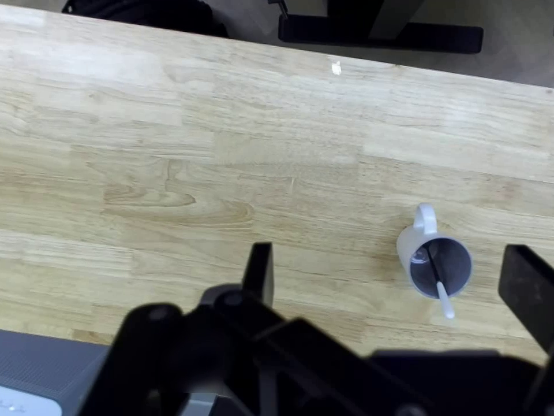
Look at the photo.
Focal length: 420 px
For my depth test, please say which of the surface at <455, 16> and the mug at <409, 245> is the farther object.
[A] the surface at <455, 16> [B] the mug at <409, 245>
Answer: A
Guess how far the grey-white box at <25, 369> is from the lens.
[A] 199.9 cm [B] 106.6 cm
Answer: B
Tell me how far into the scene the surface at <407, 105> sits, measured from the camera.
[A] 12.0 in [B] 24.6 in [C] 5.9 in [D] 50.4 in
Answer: B
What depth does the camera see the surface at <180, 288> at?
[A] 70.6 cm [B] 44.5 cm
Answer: A
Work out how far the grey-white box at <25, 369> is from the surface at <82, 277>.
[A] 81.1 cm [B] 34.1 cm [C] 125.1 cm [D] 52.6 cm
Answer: D
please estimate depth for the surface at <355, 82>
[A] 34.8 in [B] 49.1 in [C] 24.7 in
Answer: C
